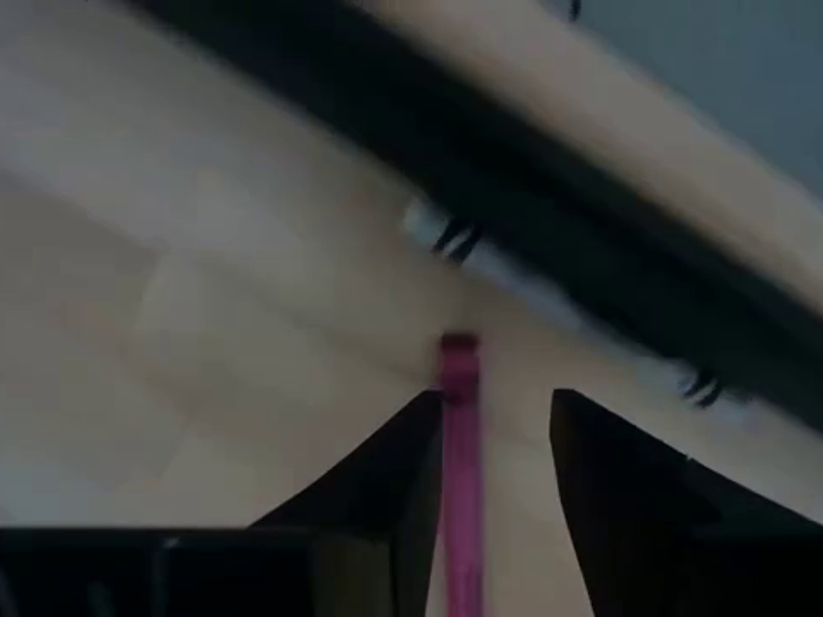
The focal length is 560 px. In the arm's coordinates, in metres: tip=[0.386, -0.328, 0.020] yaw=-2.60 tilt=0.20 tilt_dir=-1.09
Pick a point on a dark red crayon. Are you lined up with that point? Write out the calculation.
Dark red crayon: at (460, 453)
Where the gripper would land: (497, 383)
Gap right in the image ≈ -0.008 m
Gap up in the image ≈ -0.015 m
Image right, in the arm's axes = (cos(yaw), sin(yaw)) = (cos(-2.60), sin(-2.60)) = (-0.857, -0.516)
Image up, in the arm's axes = (-sin(yaw), cos(yaw)) = (0.516, -0.857)
Move = gap right × image right + gap up × image up = -0.008 × (-0.857, -0.516) + (-0.015) × (0.516, -0.857) = (-0.001, 0.017) m
New position = tip + move = (0.386, -0.328) + (-0.001, 0.017) = (0.385, -0.311) m
Length of the move = √((-0.001)² + 0.017²) = 0.017 m
Lined up (within 0.02 m)? 0.017 < 0.02, so yes
